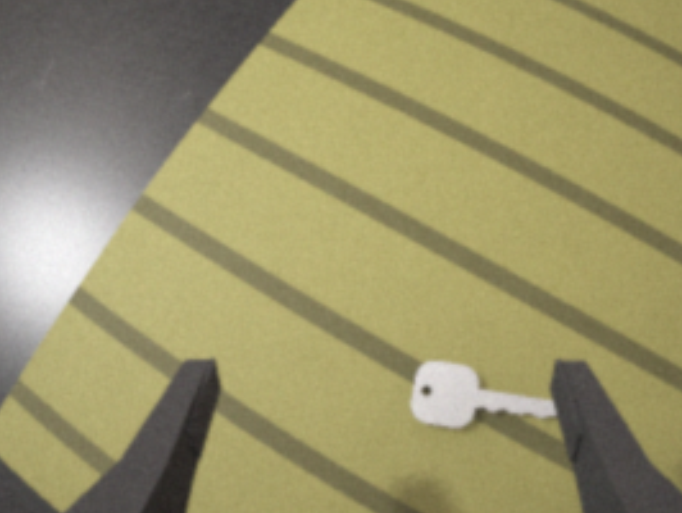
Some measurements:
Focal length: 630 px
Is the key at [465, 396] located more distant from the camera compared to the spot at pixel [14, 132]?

No.

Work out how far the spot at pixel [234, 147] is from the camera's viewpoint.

Approximately 25.3cm.

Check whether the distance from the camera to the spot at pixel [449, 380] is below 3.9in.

No.

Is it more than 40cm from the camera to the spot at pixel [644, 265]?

No.

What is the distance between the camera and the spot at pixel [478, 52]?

About 25.8cm.

